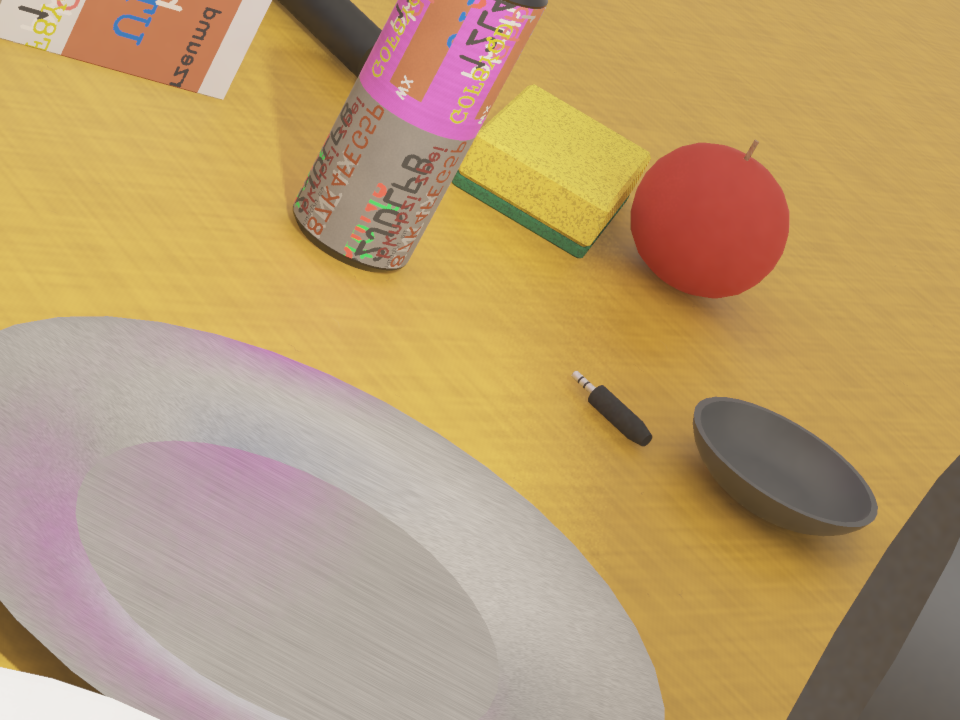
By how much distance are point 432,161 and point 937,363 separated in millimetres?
373

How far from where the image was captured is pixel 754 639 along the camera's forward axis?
92.9cm

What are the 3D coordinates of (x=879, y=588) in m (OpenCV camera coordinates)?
(0.092, 0.052, 0.586)

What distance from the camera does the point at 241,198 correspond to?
104.4cm

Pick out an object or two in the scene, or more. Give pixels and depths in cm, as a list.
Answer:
- sponge (552, 170): 116.3 cm
- bowl (781, 469): 106.2 cm

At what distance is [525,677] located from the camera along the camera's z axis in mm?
814

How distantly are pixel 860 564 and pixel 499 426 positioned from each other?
16.5cm

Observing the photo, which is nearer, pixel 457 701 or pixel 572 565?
pixel 457 701

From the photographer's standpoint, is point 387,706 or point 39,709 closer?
point 39,709

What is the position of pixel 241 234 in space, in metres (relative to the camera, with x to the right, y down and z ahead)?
(-0.095, -0.050, 1.014)

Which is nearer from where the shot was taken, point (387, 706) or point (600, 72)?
point (387, 706)

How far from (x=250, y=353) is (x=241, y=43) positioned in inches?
10.07

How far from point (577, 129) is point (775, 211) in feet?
0.381

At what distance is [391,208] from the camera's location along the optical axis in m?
1.024

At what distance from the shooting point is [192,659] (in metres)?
0.738

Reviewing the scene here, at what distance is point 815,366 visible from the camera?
1.197 metres

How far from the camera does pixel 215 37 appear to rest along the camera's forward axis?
3.620ft

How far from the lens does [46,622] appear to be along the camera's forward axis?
70.0cm
